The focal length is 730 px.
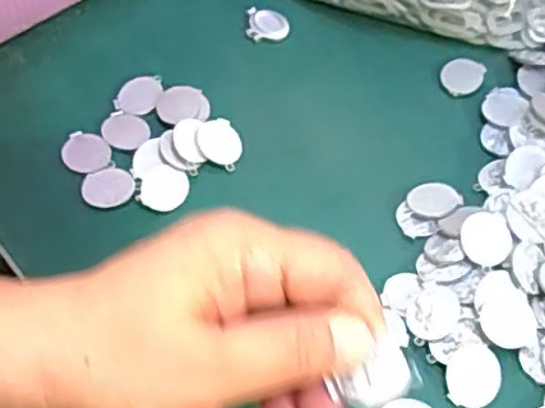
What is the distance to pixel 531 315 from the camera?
30.3cm

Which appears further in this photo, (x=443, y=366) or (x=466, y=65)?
(x=466, y=65)

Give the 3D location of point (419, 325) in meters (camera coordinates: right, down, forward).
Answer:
(0.063, 0.052, 0.309)

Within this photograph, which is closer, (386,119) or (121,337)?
(121,337)

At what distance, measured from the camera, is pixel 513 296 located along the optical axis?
12.04 inches

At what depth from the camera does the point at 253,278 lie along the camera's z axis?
219 mm

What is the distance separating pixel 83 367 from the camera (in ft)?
0.676

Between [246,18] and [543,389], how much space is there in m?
0.250

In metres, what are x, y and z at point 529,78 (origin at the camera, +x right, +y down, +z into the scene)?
(0.134, -0.066, 0.378)

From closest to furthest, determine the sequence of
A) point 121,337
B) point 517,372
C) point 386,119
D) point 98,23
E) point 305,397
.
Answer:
point 121,337 → point 305,397 → point 517,372 → point 386,119 → point 98,23

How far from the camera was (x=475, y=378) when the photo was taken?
297 mm

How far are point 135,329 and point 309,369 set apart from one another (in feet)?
0.176

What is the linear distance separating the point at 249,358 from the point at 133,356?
0.109 feet

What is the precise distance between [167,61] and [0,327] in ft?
0.692

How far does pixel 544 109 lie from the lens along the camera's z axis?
35.6 cm

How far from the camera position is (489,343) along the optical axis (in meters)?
0.301

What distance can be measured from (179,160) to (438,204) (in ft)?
0.413

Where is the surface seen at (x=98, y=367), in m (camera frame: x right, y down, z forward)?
(-0.049, 0.046, 0.205)

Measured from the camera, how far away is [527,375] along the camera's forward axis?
0.299 meters

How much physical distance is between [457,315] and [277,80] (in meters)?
0.161

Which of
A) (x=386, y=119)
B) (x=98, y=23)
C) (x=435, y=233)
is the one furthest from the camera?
(x=98, y=23)

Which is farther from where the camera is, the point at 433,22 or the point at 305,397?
the point at 433,22

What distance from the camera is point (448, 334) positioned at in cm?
30.5
